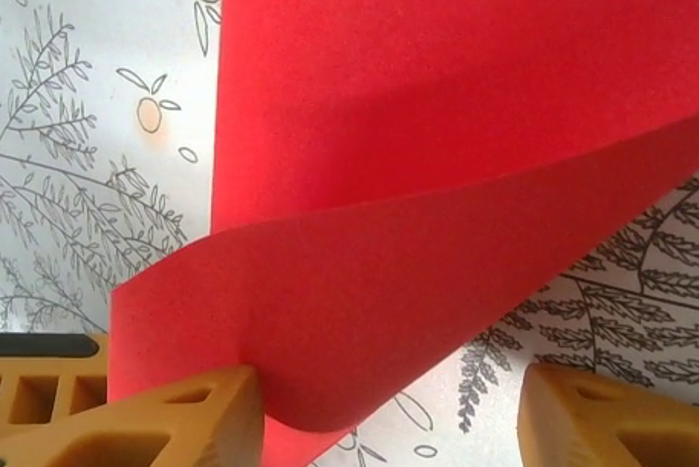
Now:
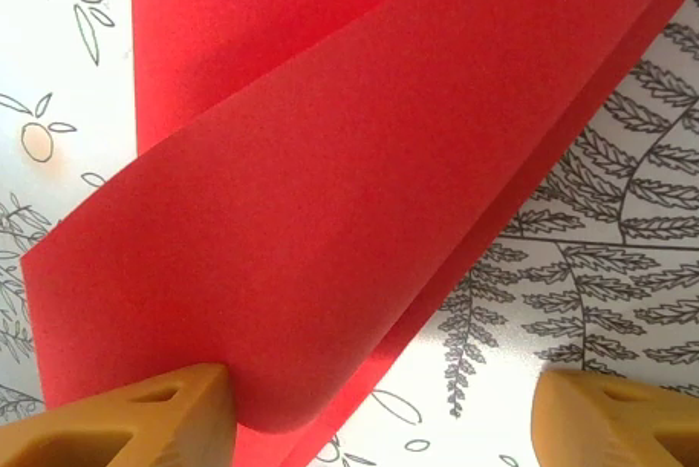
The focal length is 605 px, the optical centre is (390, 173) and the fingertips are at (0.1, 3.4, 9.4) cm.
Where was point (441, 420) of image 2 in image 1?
[450, 431]
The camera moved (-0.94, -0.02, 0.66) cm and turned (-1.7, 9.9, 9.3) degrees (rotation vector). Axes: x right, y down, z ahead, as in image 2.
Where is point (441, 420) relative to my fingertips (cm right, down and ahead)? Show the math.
Same point in image 1: (450, 431)
Lens distortion: small
Without the rotation = (450, 431) rotated by (1.7, -9.9, -9.3) degrees = (384, 404)
Parallax in x = 384 - 441 = -57 px
Pixels from centre = 384 - 390 = -6 px
Depth = (focal length * move right - pixels from centre * move ahead) / parallax = (605 * (-0.94) - (-6) * 0.66) / (-57) = (-568.7 - (-3.96)) / (-57) = -564.74 / (-57) = 9.9 cm
Right of the camera = (x - centre x) * depth / focal length = (441 - 390) * 9.9 / 605 = 0.8 cm
Down from the camera = (y - centre y) * depth / focal length = (420 - 173) * 9.9 / 605 = 4.0 cm
From the fingertips = (right, down, depth) - fingertips = (0.8, 4.0, 9.9) - (0.1, 3.4, 9.4) = (0.7, 0.6, 0.5) cm
Between the fingers? yes
